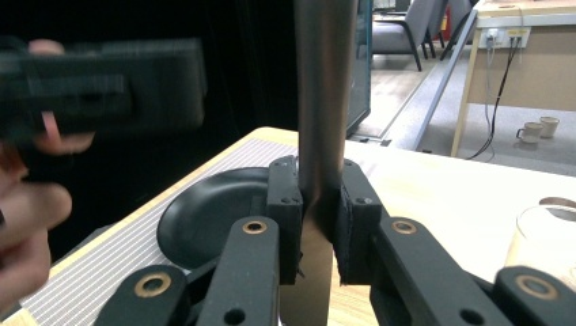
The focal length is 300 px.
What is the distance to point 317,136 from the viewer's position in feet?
0.235

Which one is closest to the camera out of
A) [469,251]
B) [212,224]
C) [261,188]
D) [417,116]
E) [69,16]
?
[469,251]

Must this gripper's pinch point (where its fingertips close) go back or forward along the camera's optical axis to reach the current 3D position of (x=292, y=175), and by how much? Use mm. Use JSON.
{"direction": "back", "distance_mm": 21}

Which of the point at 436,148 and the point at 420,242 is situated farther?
the point at 436,148

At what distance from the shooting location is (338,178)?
80 millimetres

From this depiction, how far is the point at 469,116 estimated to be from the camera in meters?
2.007

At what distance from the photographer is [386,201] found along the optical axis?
423mm

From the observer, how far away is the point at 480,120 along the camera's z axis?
6.522 feet

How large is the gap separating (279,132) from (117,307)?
24.60 inches

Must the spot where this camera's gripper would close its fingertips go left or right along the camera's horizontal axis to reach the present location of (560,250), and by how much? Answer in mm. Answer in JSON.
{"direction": "right", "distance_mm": 229}

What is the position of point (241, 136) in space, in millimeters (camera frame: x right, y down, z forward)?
(-260, -149, 1683)

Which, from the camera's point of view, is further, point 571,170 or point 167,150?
point 571,170

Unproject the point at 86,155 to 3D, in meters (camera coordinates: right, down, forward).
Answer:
(-0.701, -0.025, 1.024)

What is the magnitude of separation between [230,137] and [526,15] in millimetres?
1421

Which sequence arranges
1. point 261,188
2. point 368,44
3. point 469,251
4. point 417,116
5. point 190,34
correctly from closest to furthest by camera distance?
1. point 469,251
2. point 261,188
3. point 190,34
4. point 368,44
5. point 417,116

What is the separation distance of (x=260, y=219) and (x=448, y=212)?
0.389 m

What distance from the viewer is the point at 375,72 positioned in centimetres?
322.6

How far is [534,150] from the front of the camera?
64.00 inches

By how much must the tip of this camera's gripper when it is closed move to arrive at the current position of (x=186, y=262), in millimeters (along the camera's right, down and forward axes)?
(-125, 110, 230)

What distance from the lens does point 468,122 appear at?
197.8 centimetres

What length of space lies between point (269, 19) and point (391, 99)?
4.794ft

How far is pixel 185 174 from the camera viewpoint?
1.411m

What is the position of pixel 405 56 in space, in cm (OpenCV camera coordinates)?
(147.3, -132.2, 365.2)

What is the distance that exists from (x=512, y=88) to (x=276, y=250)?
1668mm

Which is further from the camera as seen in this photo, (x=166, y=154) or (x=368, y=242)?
(x=166, y=154)

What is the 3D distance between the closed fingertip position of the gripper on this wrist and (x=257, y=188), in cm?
36.5

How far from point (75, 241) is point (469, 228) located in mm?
1225
